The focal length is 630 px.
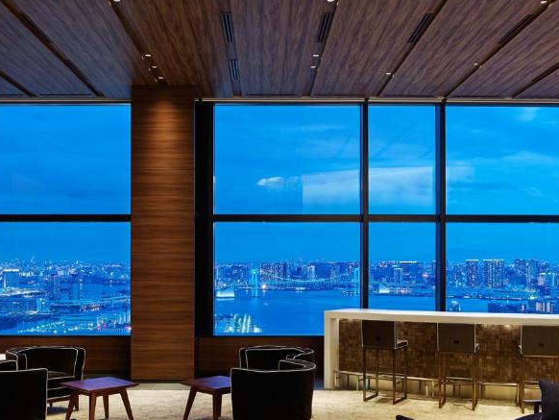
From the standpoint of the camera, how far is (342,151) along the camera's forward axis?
9903mm

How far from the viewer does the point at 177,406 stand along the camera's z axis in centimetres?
718

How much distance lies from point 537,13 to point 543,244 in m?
4.64

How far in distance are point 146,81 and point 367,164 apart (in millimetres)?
3498

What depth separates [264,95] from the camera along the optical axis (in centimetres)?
942

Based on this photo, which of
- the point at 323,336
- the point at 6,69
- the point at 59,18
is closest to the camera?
the point at 59,18

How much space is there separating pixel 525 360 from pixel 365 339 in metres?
1.93

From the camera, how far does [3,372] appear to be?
5155 mm

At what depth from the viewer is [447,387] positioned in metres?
7.99

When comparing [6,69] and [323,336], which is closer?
[6,69]

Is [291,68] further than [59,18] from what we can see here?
Yes

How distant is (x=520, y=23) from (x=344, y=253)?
429cm

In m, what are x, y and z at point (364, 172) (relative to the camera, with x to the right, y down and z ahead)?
(1.29, -0.55, 9.71)

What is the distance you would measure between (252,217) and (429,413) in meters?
4.02

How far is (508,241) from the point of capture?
32.5 ft

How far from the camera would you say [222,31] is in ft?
22.0

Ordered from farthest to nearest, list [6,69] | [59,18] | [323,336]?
[323,336]
[6,69]
[59,18]

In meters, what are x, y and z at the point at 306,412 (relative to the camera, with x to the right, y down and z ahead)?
(0.26, 1.95, 5.88)

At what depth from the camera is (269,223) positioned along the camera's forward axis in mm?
9681

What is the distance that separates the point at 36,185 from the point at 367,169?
516 cm

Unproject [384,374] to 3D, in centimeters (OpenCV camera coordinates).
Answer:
(139, 217, 819)

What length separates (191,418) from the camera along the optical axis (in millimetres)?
6620

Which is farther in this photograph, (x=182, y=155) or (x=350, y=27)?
(x=182, y=155)
